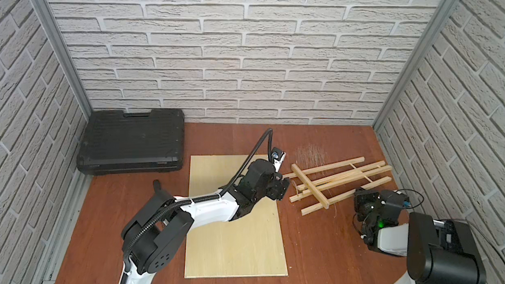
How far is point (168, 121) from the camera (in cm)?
116.7
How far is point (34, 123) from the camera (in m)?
0.867
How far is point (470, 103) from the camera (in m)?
0.796
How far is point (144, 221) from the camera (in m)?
0.545
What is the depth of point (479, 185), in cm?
76.7
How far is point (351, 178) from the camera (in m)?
1.028
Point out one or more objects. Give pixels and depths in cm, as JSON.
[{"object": "black plastic tool case", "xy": [115, 143], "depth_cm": 107.3}]
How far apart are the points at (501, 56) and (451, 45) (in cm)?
18.1
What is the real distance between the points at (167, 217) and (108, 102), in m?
0.774
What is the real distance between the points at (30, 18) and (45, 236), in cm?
66.1
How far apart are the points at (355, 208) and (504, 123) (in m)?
0.405
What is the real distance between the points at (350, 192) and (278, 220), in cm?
24.9
